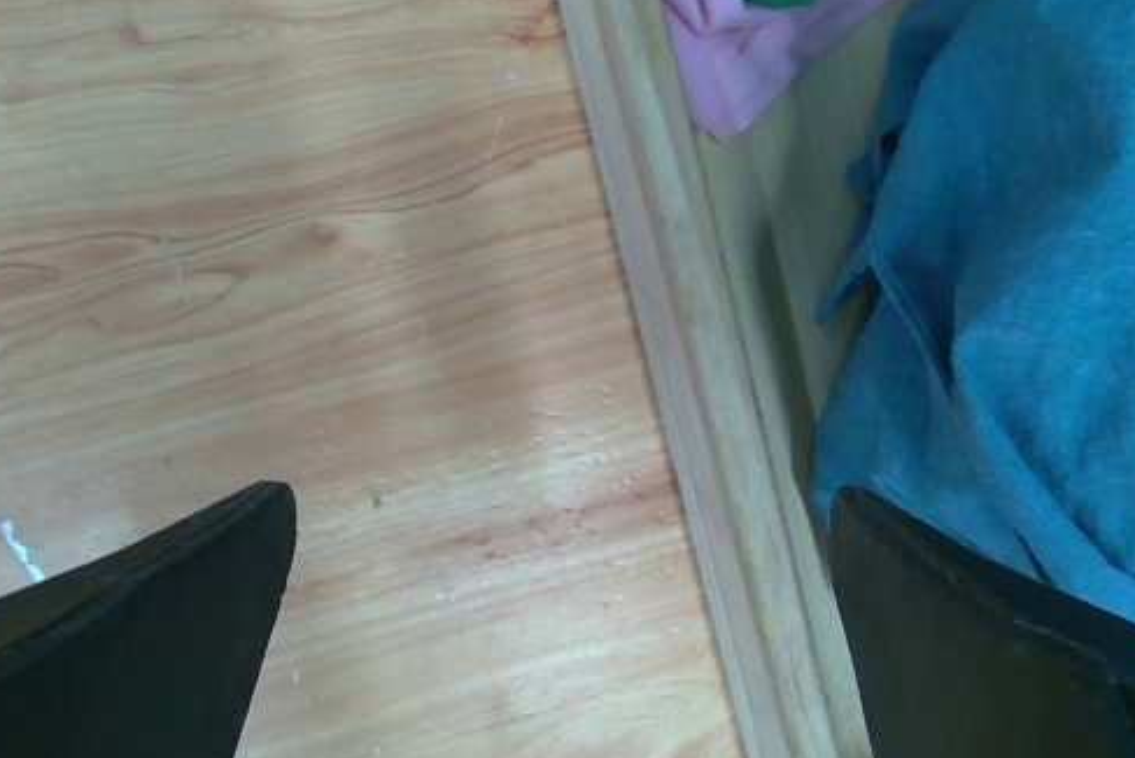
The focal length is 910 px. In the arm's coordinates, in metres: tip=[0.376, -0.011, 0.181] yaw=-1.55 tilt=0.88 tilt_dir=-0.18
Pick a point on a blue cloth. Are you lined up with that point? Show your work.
Blue cloth: pixel (1094, 383)
Where the gripper would land if lowered vertically: (462, 441)
Error right in the image ~ 0.136 m
Error up in the image ~ 0.020 m
Image right, in the arm's axes = (cos(yaw), sin(yaw)) = (cos(-1.55), sin(-1.55)) = (0.021, -1.000)
Image up, in the arm's axes = (-sin(yaw), cos(yaw)) = (1.000, 0.021)
Move = error right * image right + error up * image up = 0.136 * (0.021, -1.000) + 0.020 * (1.000, 0.021) = (0.023, -0.136) m
Target = tip + move = (0.376, -0.011) + (0.023, -0.136) = (0.399, -0.147) m
Distance to move = sqrt(0.023**2 + (-0.136)**2) = 0.138 m
Lined up (within 0.02 m)? 0.138 >= 0.02, so no
